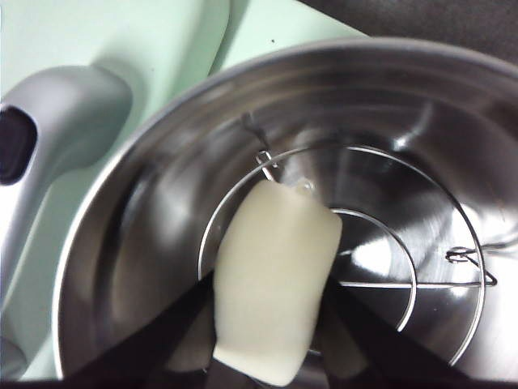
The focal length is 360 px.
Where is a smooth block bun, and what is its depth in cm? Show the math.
Pixel: (275, 279)
Opposite edges: (215, 265), (321, 296)
Size in the image = sqrt((321 - 215)**2 + (296 - 265)**2) = 110 px
Actual size ~ 3.0 cm
Depth = focal length * actual size / size in the image = 360 * 3.0 / 110 = 9.8 cm
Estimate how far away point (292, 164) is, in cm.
14.9
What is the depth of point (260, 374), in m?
0.100
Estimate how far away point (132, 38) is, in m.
0.141
